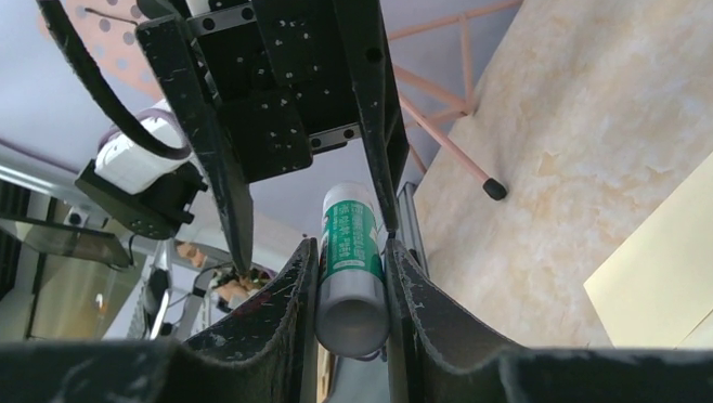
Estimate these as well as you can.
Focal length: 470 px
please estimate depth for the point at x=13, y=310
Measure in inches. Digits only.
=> 164.4
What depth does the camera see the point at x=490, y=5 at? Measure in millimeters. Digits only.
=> 744
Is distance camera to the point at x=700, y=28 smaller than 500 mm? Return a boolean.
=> true
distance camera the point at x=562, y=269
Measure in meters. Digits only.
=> 0.413
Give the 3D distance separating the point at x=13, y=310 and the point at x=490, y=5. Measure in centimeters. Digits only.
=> 487.1
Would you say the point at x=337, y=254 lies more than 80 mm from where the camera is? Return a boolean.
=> true
